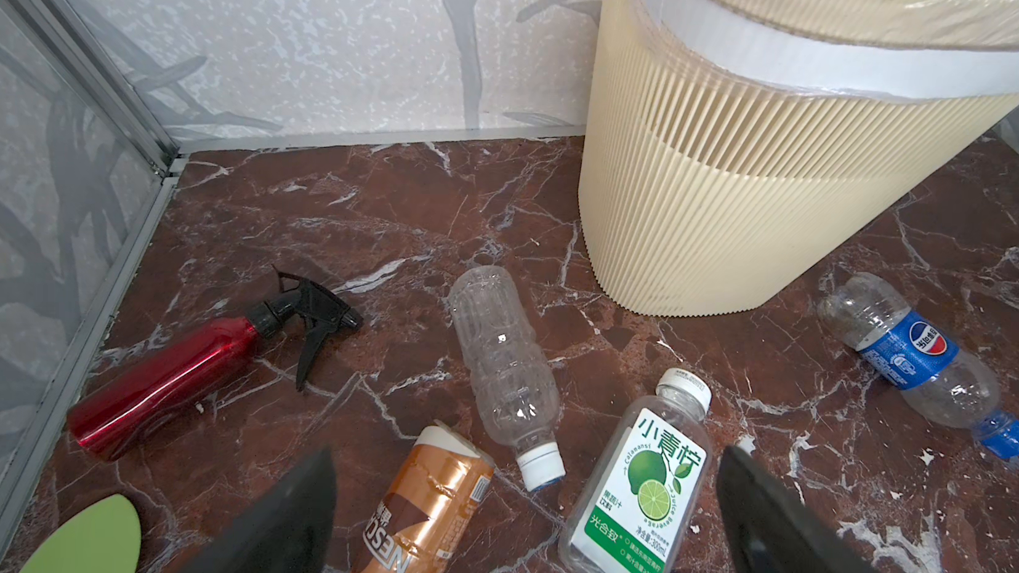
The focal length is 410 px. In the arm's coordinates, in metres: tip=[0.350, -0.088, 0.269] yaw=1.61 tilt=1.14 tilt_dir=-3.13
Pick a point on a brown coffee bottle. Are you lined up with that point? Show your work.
Brown coffee bottle: at (430, 514)
Spot straight below the gripper: (502, 556)
Offset right in the picture ≈ -0.046 m
Offset up in the picture ≈ 0.017 m
Picture right, in the arm's axes = (cos(yaw), sin(yaw)) = (cos(1.61), sin(1.61)) = (-0.039, 0.999)
Picture up, in the arm's axes = (-sin(yaw), cos(yaw)) = (-0.999, -0.039)
Move = offset right · picture right + offset up · picture up = -0.046 · (-0.039, 0.999) + 0.017 · (-0.999, -0.039) = (-0.015, -0.047) m
Goal = tip + move = (0.350, -0.088) + (-0.015, -0.047) = (0.335, -0.135) m
Distance to move = √((-0.015)² + (-0.047)²) = 0.049 m
Lined up (within 0.02 m)? 0.049 ≥ 0.02, so no
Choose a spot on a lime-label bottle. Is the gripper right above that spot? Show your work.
Lime-label bottle: at (641, 483)
Spot straight below the gripper: (502, 556)
Offset right in the picture ≈ 0.095 m
Offset up in the picture ≈ 0.036 m
Picture right, in the arm's axes = (cos(yaw), sin(yaw)) = (cos(1.61), sin(1.61)) = (-0.039, 0.999)
Picture up, in the arm's axes = (-sin(yaw), cos(yaw)) = (-0.999, -0.039)
Move = offset right · picture right + offset up · picture up = 0.095 · (-0.039, 0.999) + 0.036 · (-0.999, -0.039) = (-0.040, 0.094) m
Goal = tip + move = (0.350, -0.088) + (-0.040, 0.094) = (0.310, 0.006) m
Distance to move = √((-0.040)² + 0.094²) = 0.102 m
Lined up (within 0.02 m)? 0.102 ≥ 0.02, so no
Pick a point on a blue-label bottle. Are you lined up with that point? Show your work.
Blue-label bottle: at (909, 356)
Spot straight below the gripper: (502, 556)
Offset right in the picture ≈ 0.339 m
Offset up in the picture ≈ 0.123 m
Picture right, in the arm's axes = (cos(yaw), sin(yaw)) = (cos(1.61), sin(1.61)) = (-0.039, 0.999)
Picture up, in the arm's axes = (-sin(yaw), cos(yaw)) = (-0.999, -0.039)
Move = offset right · picture right + offset up · picture up = 0.339 · (-0.039, 0.999) + 0.123 · (-0.999, -0.039) = (-0.136, 0.334) m
Goal = tip + move = (0.350, -0.088) + (-0.136, 0.334) = (0.214, 0.246) m
Distance to move = √((-0.136)² + 0.334²) = 0.361 m
Lined up (within 0.02 m)? 0.361 ≥ 0.02, so no
